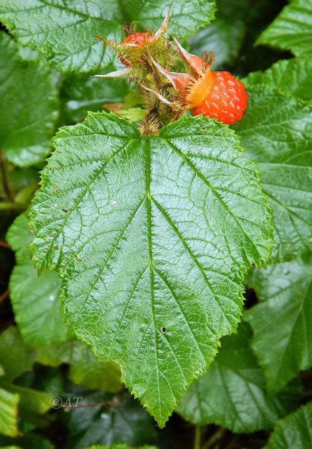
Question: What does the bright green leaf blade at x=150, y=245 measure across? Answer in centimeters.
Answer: 6.8cm.

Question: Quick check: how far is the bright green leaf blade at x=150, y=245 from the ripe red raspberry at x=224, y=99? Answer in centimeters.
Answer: 4.7cm.

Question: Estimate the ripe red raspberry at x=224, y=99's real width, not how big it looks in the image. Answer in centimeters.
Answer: 1.3cm.

